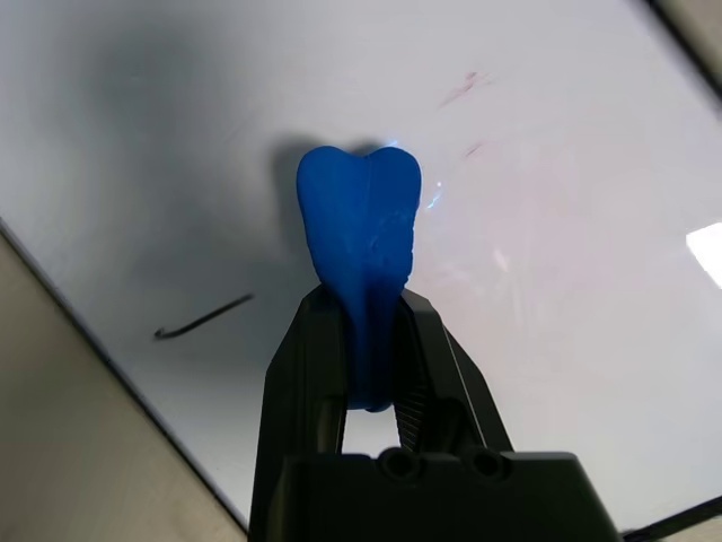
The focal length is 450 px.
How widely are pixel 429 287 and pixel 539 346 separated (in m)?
0.05

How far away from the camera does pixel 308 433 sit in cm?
7.7

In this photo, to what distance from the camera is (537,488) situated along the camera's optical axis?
0.212 ft

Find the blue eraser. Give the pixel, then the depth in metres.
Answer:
[361,242], 0.122 metres

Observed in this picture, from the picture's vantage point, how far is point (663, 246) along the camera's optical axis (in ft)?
0.56

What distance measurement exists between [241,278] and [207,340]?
3.0 cm

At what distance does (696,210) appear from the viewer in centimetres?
16.6

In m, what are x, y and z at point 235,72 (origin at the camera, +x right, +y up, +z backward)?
(-0.040, 0.066, -0.147)

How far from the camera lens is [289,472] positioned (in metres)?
0.06

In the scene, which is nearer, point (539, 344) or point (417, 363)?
point (417, 363)

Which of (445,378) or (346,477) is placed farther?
(445,378)

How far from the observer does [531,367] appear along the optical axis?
182mm

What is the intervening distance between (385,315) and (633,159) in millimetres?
113

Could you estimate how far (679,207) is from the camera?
16.5 cm

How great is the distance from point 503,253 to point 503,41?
7.3 cm

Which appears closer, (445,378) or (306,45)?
(445,378)

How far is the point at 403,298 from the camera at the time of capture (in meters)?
0.12

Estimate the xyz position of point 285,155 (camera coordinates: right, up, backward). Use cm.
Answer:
(-2.4, 4.0, -15.3)
